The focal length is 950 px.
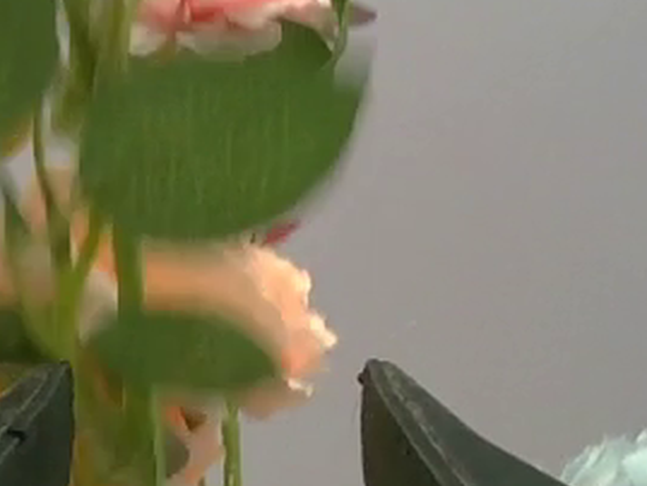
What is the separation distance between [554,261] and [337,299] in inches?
4.99

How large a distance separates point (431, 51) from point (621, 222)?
5.36 inches

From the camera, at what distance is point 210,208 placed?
0.487 feet

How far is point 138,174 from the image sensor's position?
14.5 centimetres

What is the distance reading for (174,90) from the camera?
143 mm

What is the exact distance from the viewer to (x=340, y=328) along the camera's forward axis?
0.574m

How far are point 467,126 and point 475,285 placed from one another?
0.291 ft

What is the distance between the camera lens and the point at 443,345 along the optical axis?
21.88 inches

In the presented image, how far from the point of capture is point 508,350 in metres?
0.544

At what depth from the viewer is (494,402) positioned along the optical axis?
21.69 inches

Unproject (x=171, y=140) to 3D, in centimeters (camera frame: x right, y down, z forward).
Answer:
(-2.3, -1.6, 14.4)

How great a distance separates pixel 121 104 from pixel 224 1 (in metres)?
0.110

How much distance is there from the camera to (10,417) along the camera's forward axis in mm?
112

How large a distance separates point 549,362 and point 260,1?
347 mm

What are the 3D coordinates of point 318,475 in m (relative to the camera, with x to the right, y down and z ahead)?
(-0.004, 0.146, 0.594)

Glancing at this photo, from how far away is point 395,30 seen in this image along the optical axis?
0.535 meters

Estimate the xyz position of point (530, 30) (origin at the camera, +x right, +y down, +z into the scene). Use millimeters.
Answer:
(107, -111, 511)

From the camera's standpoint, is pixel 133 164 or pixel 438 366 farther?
pixel 438 366

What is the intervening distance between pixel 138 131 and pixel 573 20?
405 mm
